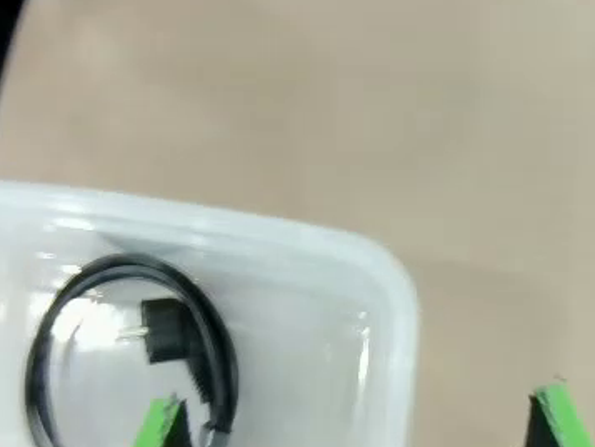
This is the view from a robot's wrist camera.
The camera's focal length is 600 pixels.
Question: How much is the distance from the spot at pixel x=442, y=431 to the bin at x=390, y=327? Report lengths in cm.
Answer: roughly 12.9 cm

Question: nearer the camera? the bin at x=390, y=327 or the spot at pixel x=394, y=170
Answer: Closer: the bin at x=390, y=327

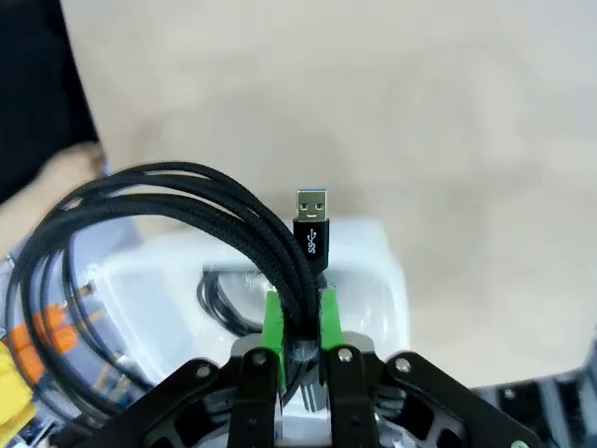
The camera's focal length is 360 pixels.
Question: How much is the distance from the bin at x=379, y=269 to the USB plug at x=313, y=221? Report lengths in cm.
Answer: roughly 13.5 cm

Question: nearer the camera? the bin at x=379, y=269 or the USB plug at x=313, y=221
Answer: Closer: the USB plug

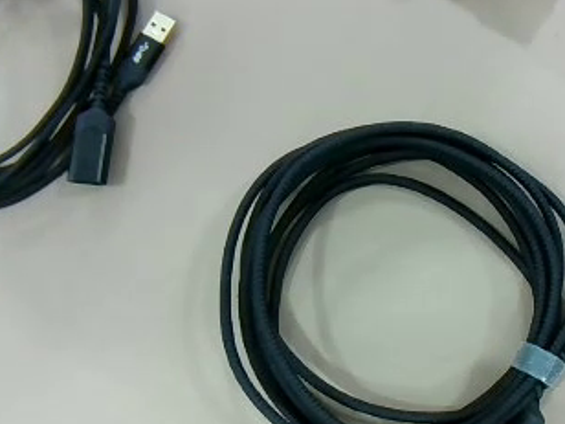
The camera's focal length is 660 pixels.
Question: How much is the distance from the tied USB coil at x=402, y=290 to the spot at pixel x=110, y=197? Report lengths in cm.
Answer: roughly 13.7 cm

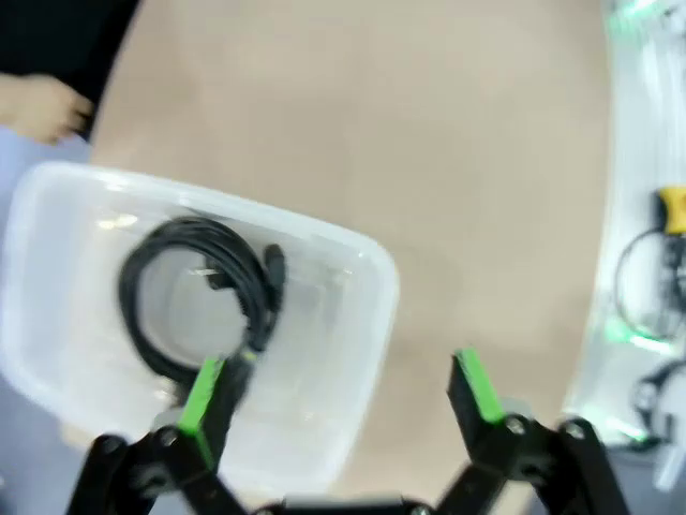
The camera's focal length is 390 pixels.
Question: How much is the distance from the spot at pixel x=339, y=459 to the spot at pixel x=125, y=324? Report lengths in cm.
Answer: roughly 22.3 cm

